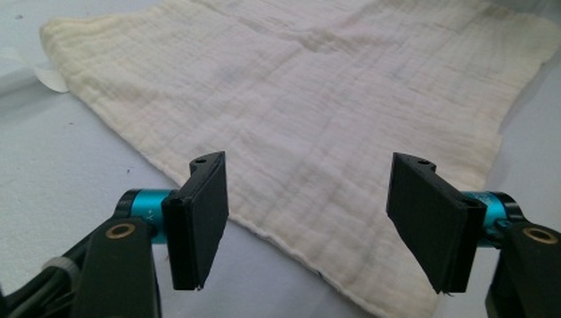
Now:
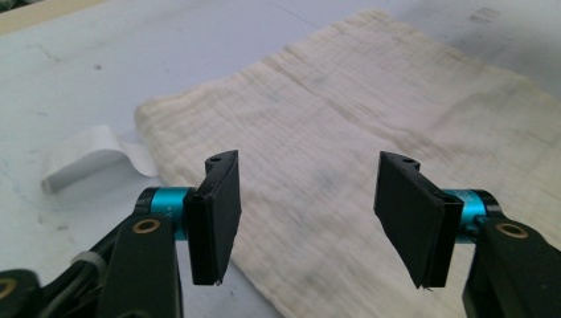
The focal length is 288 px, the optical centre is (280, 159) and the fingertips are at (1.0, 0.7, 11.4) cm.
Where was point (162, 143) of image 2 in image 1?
[67, 58]
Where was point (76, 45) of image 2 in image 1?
out of view
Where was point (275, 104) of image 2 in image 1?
[188, 26]
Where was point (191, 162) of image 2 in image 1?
[97, 73]
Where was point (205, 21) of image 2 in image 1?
out of view
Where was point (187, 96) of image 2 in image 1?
[97, 22]
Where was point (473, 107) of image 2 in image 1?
[383, 10]
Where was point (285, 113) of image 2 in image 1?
[196, 32]
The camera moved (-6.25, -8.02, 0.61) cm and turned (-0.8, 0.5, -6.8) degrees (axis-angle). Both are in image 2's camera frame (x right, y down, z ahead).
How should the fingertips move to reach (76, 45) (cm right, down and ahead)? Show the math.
In image 1: out of view, so can't triangulate
Depth by eye ≈ 25.8 cm
Right of the camera ≈ -18.6 cm
Down from the camera ≈ -10.3 cm
From the fingertips = (right, down, depth) - fingertips = (-18.6, -10.3, 25.8) - (1.0, 0.7, 11.4) = (-19.6, -11.0, 14.4) cm
Would closing now pinch that exact spot? no
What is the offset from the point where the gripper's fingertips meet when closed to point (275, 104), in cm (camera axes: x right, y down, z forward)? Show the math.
In image 1: (188, 26)
Lens distortion: small
Without the rotation = (188, 26) rotated by (0.8, -0.5, 6.8) degrees = (201, 11)
Parallax in y = 11 - 104 = -93 px
Pixels from centre = 11 - 159 = -148 px
Depth = (focal length * move down - pixels from centre * move ahead) / parallax = (288 * (-8.02) - (-148) * 0.61) / (-93) = (-2309.76 - (-90.28)) / (-93) = -2219.48 / (-93) = 23.9 cm
Right of the camera = (x - centre x) * depth / focal length = (275 - 280) * 23.9 / 288 = -0.4 cm
Down from the camera = (y - centre y) * depth / focal length = (104 - 159) * 23.9 / 288 = -4.6 cm
From the fingertips = (right, down, depth) - fingertips = (-0.4, -4.6, 23.9) - (1.0, 0.7, 11.4) = (-1.4, -5.3, 12.5) cm
Would closing now pinch that exact spot? no
